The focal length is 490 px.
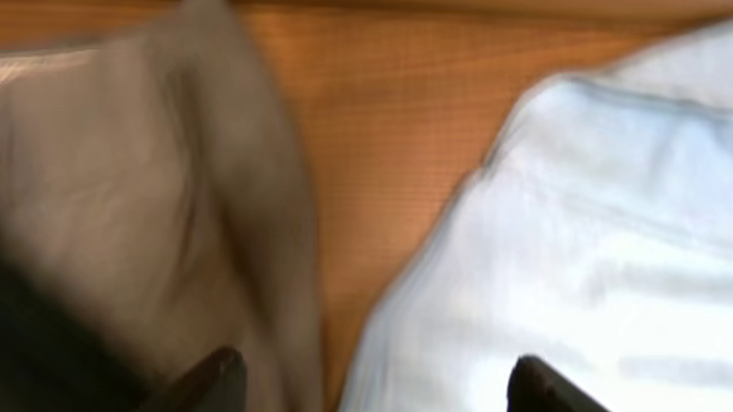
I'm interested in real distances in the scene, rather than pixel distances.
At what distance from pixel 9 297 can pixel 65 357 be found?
0.024 metres

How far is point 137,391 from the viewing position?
0.157 meters

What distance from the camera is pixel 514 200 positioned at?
23.8 centimetres

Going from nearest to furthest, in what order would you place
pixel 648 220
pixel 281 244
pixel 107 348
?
pixel 107 348 → pixel 281 244 → pixel 648 220

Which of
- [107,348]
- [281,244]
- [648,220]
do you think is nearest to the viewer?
[107,348]

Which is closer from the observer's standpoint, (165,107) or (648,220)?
(165,107)

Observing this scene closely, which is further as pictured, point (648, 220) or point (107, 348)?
point (648, 220)

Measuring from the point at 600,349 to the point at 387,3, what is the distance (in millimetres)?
200

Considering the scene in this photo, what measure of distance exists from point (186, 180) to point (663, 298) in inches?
8.72

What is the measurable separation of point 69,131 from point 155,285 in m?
0.059

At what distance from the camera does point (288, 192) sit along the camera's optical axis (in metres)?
0.225

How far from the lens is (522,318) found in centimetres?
23.1

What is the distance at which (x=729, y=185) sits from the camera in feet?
0.771

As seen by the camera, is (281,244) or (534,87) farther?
(534,87)

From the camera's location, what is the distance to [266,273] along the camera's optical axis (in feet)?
0.668

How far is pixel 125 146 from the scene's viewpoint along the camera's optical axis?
0.167 meters

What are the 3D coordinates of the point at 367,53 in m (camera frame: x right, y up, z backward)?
(0.001, 0.078, -0.249)

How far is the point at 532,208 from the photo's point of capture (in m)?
0.237

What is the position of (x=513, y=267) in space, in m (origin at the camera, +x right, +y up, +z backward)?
(0.071, -0.030, -0.234)

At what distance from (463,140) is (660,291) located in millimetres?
120

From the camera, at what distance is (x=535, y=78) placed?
244 mm

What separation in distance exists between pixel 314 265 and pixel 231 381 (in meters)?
0.142

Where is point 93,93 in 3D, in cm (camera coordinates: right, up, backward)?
(-9.1, 3.8, -16.4)
